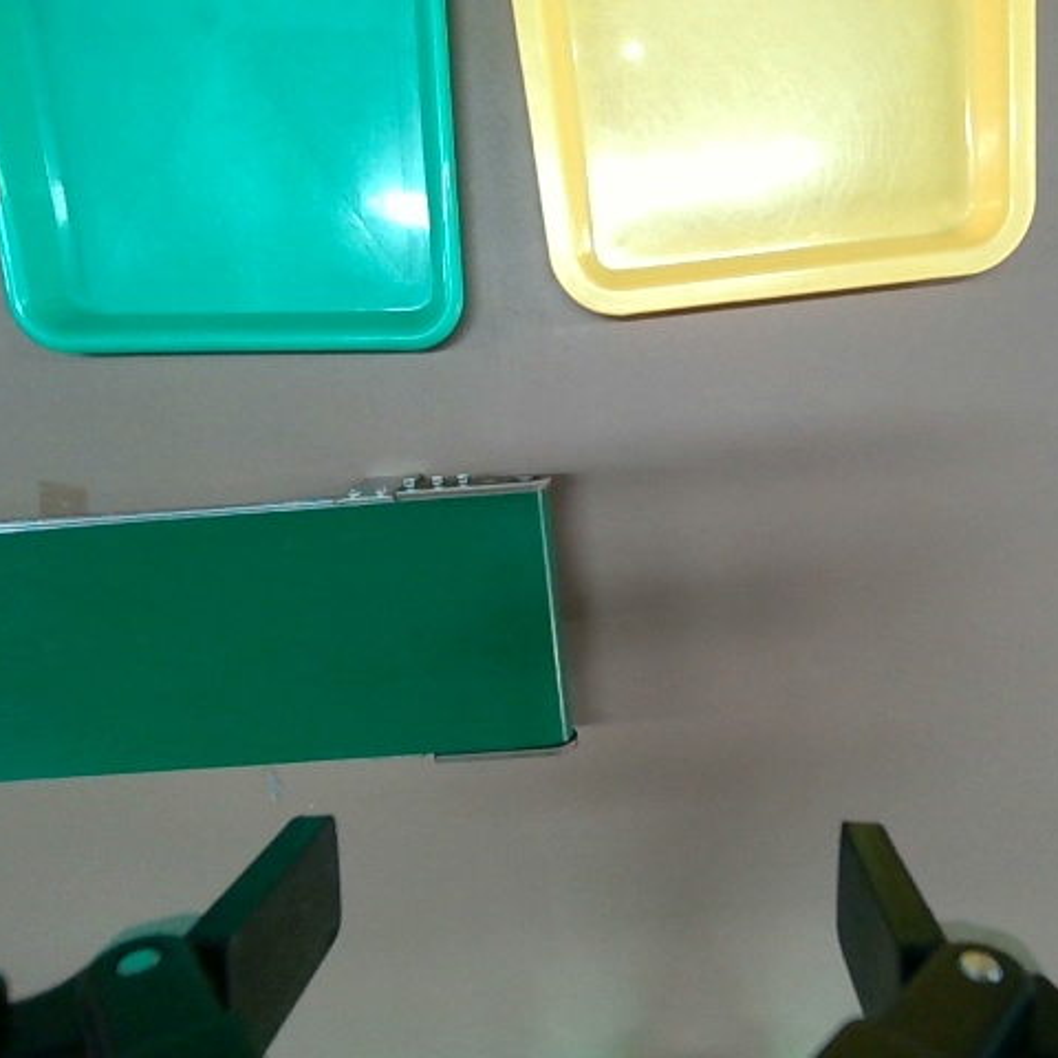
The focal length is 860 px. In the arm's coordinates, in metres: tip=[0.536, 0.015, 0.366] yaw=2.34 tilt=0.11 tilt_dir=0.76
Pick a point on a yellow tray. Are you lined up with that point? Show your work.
Yellow tray: at (739, 148)
Going straight down, the gripper lands at: (629, 495)
Offset right in the picture ≈ 0.065 m
Offset up in the picture ≈ 0.198 m
Picture right, in the arm's axes = (cos(yaw), sin(yaw)) = (cos(2.34), sin(2.34)) = (-0.696, 0.718)
Picture up, in the arm's axes = (-sin(yaw), cos(yaw)) = (-0.718, -0.696)
Move = offset right · picture right + offset up · picture up = 0.065 · (-0.696, 0.718) + 0.198 · (-0.718, -0.696) = (-0.187, -0.091) m
New position = tip + move = (0.536, 0.015) + (-0.187, -0.091) = (0.349, -0.076) m
Distance to move = √((-0.187)² + (-0.091)²) = 0.208 m
Lined up (within 0.02 m)? 0.208 ≥ 0.02, so no
